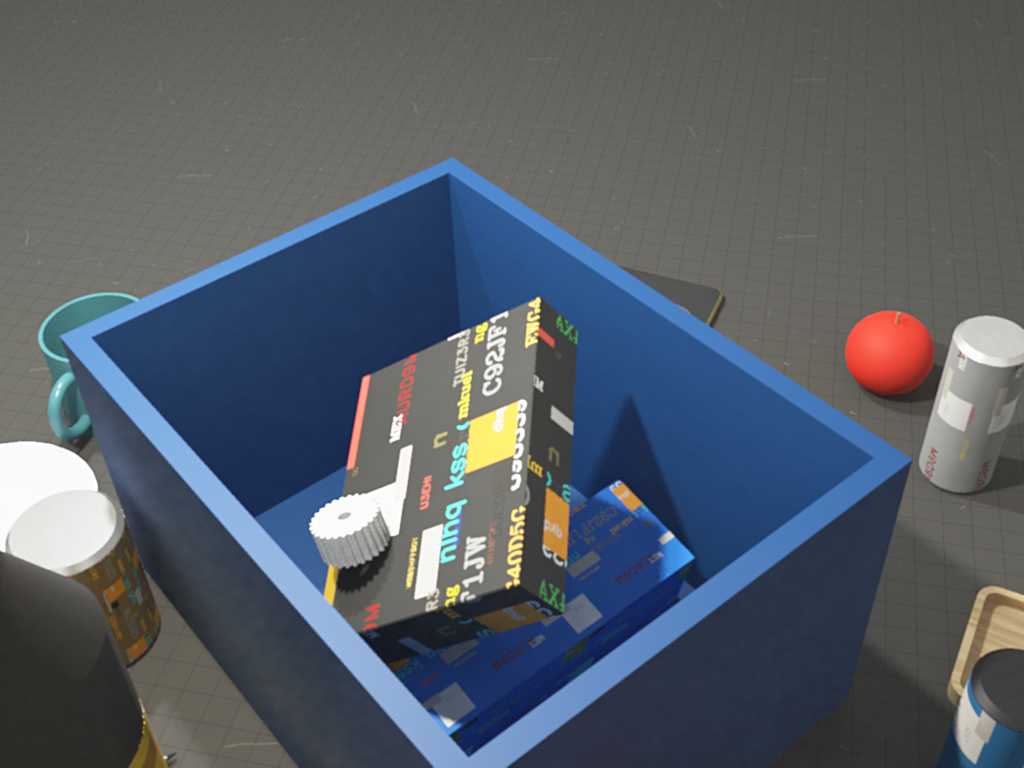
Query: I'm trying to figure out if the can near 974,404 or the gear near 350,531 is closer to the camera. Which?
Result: the gear
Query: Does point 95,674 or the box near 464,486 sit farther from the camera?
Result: the box near 464,486
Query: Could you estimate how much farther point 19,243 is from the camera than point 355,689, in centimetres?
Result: 63.2 cm
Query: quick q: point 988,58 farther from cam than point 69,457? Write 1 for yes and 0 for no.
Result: 1
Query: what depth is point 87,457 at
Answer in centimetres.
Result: 97.9 cm
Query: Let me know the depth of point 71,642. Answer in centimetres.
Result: 54.5 cm
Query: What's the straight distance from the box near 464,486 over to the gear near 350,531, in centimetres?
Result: 6.8 cm
